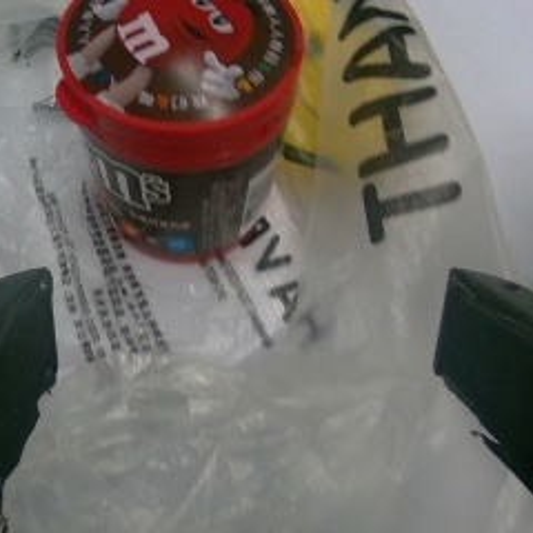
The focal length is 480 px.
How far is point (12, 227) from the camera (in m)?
0.177
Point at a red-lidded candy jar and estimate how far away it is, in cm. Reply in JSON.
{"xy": [183, 123], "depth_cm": 11.2}
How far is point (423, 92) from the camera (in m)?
0.144
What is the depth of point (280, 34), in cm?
12.3
